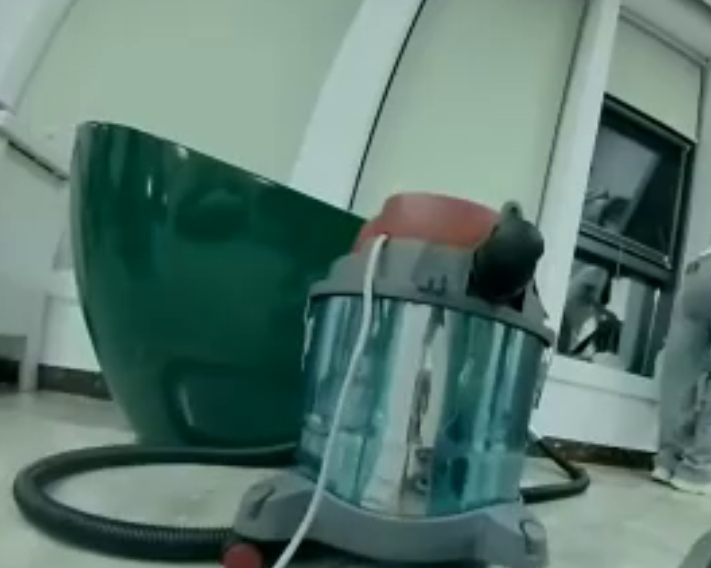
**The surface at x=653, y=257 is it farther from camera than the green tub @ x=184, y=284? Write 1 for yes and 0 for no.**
1

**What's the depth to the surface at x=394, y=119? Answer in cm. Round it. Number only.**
189

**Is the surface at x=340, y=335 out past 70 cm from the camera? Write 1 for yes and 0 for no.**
0

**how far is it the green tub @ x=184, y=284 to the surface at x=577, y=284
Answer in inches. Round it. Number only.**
66

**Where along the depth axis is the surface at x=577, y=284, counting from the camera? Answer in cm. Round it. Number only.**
184

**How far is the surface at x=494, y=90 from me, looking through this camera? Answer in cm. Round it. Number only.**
192

